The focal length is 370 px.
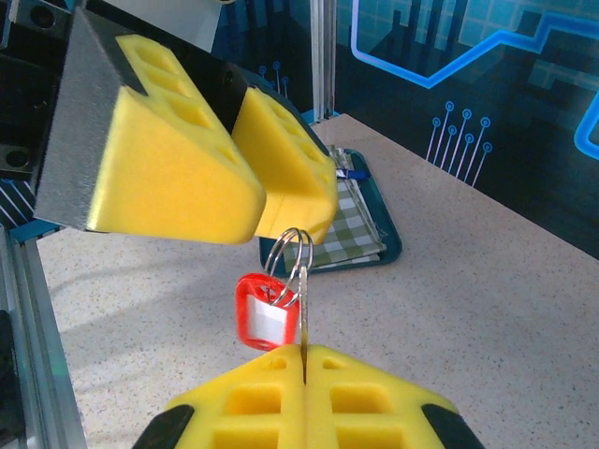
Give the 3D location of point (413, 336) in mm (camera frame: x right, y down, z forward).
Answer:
(147, 141, 477)

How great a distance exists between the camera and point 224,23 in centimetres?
69.4

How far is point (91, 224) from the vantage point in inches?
3.30

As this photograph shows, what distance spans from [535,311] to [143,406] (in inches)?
20.39

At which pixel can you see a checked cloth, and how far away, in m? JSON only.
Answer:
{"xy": [360, 235], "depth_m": 0.593}

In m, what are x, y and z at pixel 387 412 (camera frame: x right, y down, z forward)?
(0.016, 0.033, 0.066)

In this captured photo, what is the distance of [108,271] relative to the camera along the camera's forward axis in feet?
1.898

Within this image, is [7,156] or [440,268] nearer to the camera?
[7,156]

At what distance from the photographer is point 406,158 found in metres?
0.756

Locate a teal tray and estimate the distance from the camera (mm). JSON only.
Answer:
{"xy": [386, 257], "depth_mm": 556}

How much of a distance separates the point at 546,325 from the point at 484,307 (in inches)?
3.02

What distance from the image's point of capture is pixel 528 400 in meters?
0.414

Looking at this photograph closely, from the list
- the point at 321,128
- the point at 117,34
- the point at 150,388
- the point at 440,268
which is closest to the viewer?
the point at 117,34

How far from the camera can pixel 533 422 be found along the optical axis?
39.8cm

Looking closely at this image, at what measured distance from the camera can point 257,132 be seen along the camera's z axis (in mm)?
131

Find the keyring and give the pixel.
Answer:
(259, 321)

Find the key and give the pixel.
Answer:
[304,303]

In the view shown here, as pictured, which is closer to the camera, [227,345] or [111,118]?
[111,118]

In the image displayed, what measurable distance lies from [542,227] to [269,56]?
0.625 metres

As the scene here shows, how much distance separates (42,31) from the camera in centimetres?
11.0

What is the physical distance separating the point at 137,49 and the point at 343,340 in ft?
1.442
